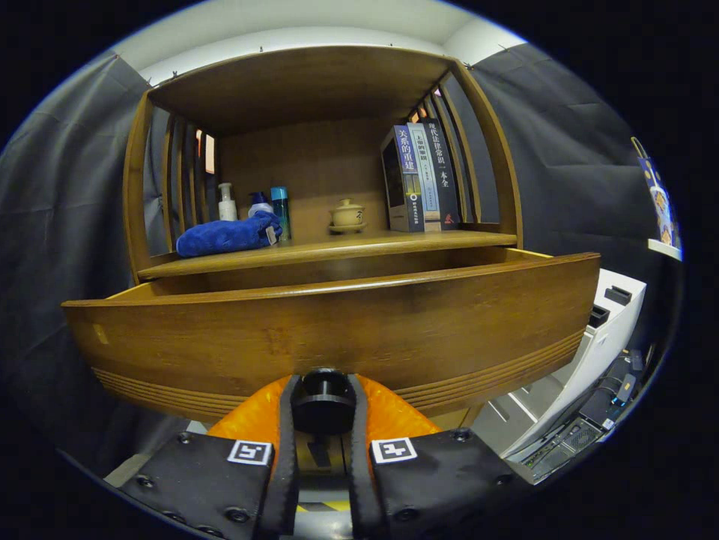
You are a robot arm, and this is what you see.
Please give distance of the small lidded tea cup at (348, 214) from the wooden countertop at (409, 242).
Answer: 29.0 cm
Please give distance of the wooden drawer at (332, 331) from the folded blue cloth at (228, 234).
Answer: 33.3 cm
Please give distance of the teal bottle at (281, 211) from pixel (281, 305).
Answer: 50.2 cm
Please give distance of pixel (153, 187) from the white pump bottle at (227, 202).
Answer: 77.3 cm
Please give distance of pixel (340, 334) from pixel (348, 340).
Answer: 0.7 cm
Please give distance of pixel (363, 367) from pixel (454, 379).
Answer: 7.4 cm
